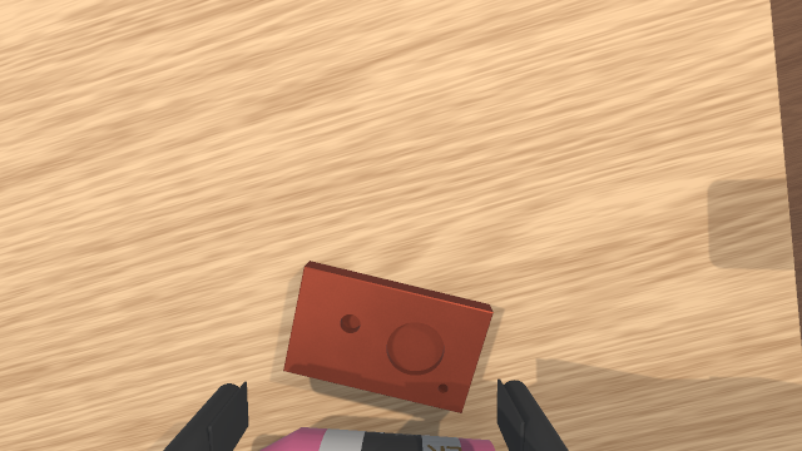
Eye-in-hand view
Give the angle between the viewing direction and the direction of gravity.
About 12°.
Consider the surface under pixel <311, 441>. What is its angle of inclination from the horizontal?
About 85°.
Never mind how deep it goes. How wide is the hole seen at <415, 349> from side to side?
About 0.03 m.
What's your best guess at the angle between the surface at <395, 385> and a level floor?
About 0°.
